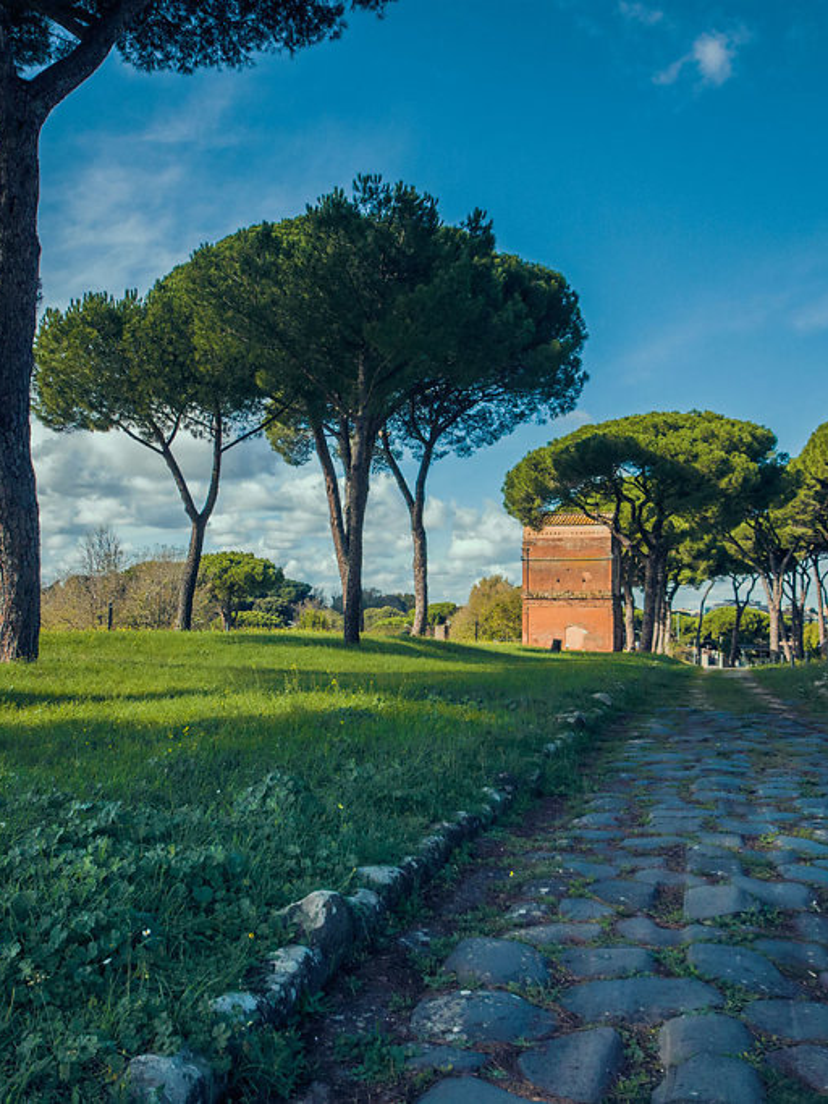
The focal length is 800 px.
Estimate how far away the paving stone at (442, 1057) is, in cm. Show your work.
Edge pixels: (406, 1055), (484, 1064)
Physical size ≈ 21.9 cm
Apparent size = √((484 − 406)² + (1064 − 1055)²) = 79 px
Depth = focal length × physical size / apparent size = 800 × 21.9 / 79 = 221.8 cm
